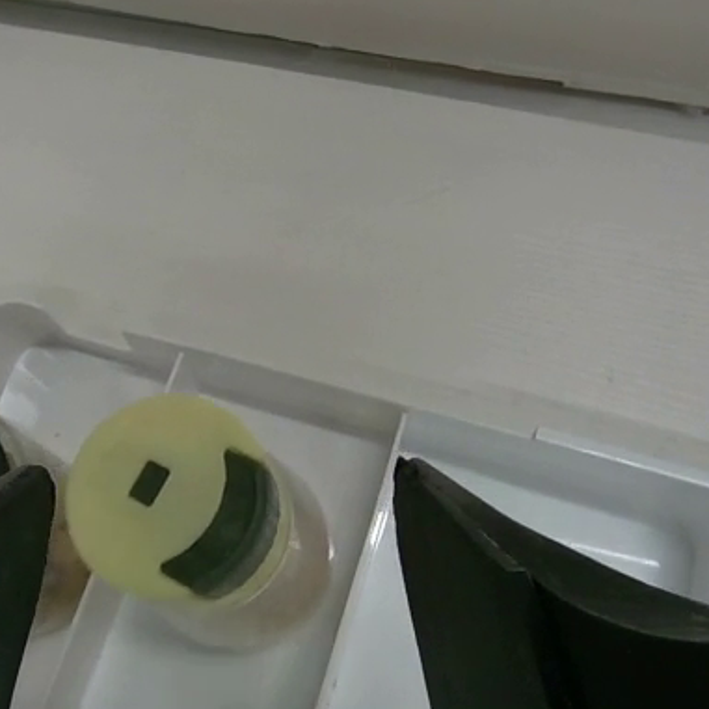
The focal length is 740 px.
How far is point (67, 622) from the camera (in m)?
0.256
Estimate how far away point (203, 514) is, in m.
0.156
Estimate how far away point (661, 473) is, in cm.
21.0
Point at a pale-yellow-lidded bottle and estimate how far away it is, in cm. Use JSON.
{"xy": [183, 512], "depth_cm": 15.7}
